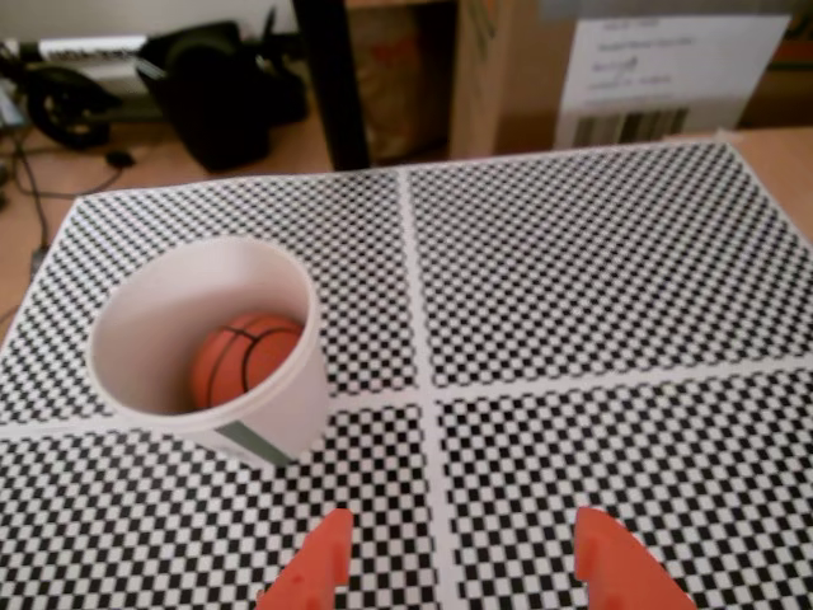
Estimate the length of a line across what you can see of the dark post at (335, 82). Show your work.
True size ≈ 3.1 cm
Endpoints: (314, 88), (355, 78)
Size in pixels = √((355 − 314)² + (88 − 78)²) = 42 px
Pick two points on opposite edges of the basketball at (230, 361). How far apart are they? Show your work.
True size ≈ 6.2 cm
Endpoints: (188, 387), (296, 322)
Size in pixels = √((296 − 188)² + (387 − 322)²) = 126 px
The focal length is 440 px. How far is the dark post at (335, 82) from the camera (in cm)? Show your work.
Depth = focal length × true size ÷ size in pixels = 440 × 3.1 ÷ 42 = 32.5 cm
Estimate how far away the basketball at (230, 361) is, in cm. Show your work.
Depth = focal length × true size ÷ size in pixels = 440 × 6.2 ÷ 126 = 21.7 cm
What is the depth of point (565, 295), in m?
0.30
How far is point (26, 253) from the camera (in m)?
1.10
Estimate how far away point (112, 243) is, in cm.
33.8
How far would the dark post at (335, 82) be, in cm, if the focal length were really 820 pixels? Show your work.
Depth = focal length × true size ÷ size in pixels = 820 × 3.1 ÷ 42 = 60.5 cm
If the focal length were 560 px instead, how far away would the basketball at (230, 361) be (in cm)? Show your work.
Depth = focal length × true size ÷ size in pixels = 560 × 6.2 ÷ 126 = 27.6 cm
